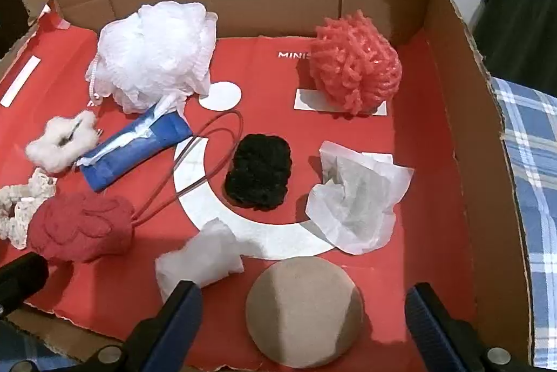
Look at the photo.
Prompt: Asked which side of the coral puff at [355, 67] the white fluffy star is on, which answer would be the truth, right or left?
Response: left

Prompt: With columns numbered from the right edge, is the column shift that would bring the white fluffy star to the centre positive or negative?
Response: negative

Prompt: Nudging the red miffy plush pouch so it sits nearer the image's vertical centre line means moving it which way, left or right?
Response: right

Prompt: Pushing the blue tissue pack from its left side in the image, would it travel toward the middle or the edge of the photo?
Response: the middle

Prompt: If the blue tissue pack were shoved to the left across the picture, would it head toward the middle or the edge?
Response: the edge

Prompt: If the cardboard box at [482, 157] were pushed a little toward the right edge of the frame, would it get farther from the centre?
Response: yes

